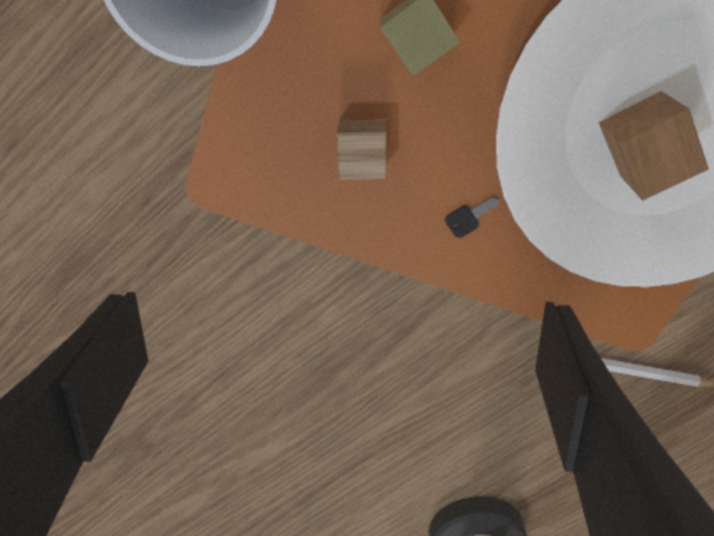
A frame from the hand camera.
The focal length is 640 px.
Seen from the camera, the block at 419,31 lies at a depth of 353 mm.
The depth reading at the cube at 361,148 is 390 mm.
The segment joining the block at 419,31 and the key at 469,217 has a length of 135 mm.
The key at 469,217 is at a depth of 438 mm.
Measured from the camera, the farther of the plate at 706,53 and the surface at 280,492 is the surface at 280,492.
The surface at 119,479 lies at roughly 574 mm from the camera.
